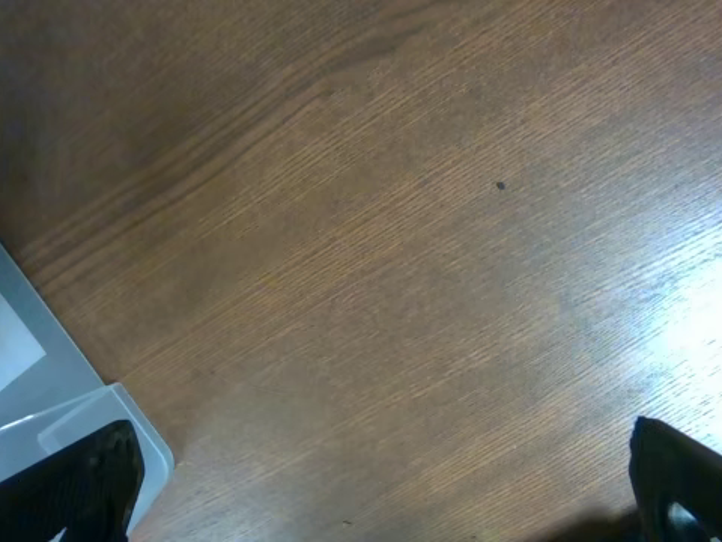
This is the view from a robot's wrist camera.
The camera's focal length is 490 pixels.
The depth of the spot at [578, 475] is 29.6 centimeters.
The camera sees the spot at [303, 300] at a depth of 30.2 centimeters.
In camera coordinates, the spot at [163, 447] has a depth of 32.7 centimeters.
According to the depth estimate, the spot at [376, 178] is 28.7 centimeters from the camera.
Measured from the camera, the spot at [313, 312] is 30.3 centimeters away.
